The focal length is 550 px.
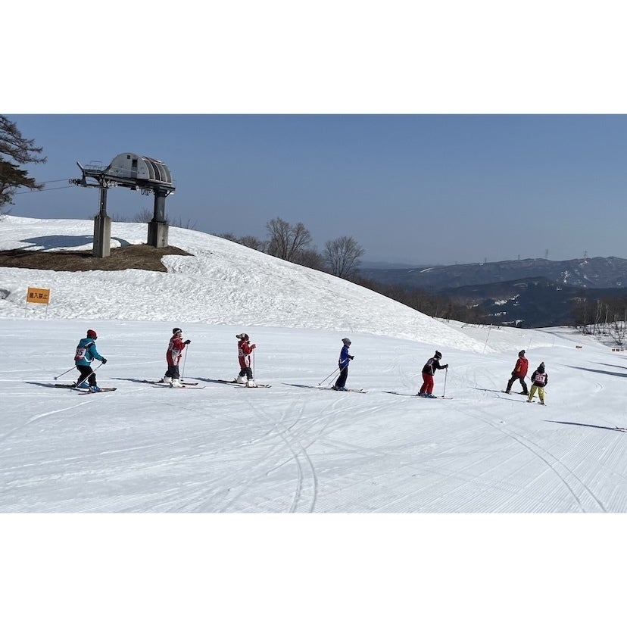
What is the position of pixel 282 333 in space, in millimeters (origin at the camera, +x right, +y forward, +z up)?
(-1632, 28609, -1042)

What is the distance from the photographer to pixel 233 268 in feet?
129

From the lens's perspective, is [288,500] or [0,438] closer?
[288,500]

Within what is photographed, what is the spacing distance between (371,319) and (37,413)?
2542cm

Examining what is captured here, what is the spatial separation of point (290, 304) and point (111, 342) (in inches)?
605

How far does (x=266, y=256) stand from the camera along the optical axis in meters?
48.0

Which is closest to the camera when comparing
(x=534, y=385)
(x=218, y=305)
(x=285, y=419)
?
(x=285, y=419)

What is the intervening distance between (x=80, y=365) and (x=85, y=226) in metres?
36.5

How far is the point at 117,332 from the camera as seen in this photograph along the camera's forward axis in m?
23.6

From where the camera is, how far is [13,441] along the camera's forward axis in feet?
32.9

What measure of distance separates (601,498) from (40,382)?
13326mm

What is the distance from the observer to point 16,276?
102 ft

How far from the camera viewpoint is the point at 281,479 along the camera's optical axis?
365 inches

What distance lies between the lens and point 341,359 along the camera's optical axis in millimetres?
16922

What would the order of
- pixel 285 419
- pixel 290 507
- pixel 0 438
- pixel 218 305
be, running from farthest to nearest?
pixel 218 305, pixel 285 419, pixel 0 438, pixel 290 507

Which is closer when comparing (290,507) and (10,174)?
(290,507)

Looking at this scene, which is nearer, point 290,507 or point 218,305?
point 290,507

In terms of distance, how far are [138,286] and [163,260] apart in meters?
5.26

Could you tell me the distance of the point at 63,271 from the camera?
109 ft

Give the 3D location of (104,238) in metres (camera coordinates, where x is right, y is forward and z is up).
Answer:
(-13.64, 36.03, 4.93)

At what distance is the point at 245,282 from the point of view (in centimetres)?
3744

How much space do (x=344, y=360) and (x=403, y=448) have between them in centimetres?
555

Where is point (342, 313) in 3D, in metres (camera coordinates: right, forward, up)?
(1.87, 35.41, -0.02)
